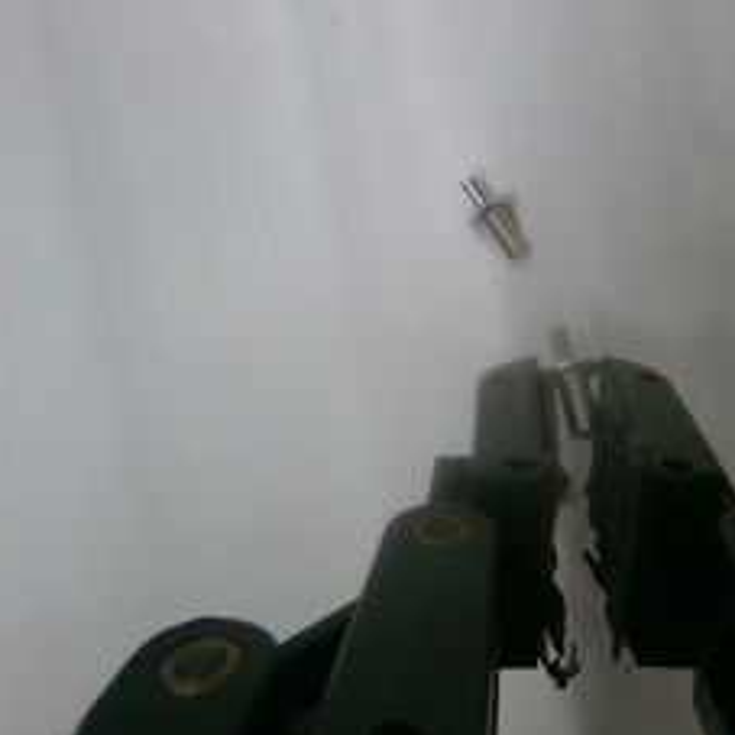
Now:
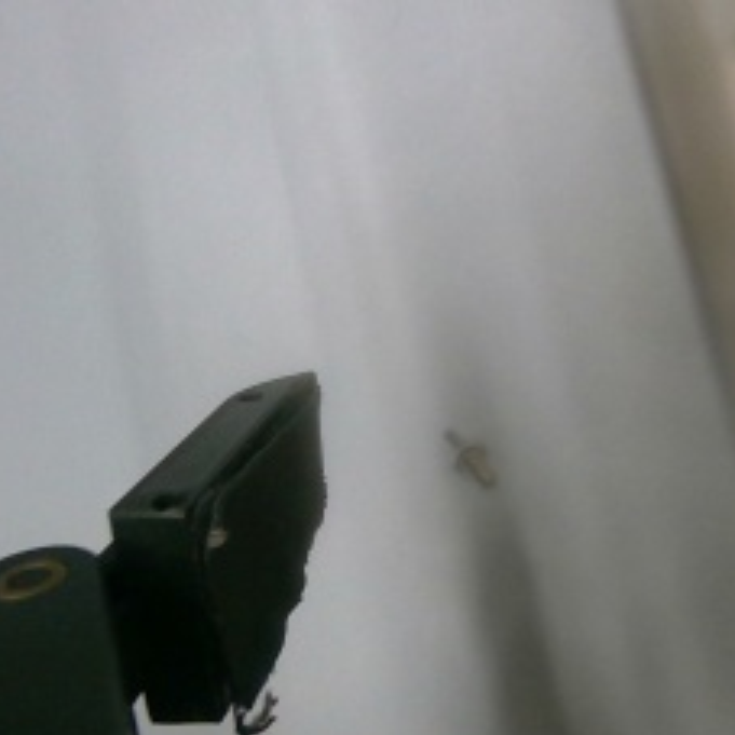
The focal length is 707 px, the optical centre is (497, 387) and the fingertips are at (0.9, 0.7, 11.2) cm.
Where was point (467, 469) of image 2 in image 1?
[493, 231]
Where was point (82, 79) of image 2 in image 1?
out of view
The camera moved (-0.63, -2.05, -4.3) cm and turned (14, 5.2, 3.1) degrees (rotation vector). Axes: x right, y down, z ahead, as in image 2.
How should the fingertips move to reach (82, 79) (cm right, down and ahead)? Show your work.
In image 1: out of view, so can't triangulate
Estimated depth ≈ 18.6 cm
Right of the camera = (x - centre x) × depth / focal length = (82 - 497) × 18.6 / 707 = -10.9 cm
Down from the camera = (y - centre y) × depth / focal length = (79 - 387) × 18.6 / 707 = -8.1 cm
Offset = (right, down, depth) - fingertips = (-10.9, -8.1, 18.6) - (0.9, 0.7, 11.2) = (-11.8, -8.8, 7.4) cm
Between the fingers? no
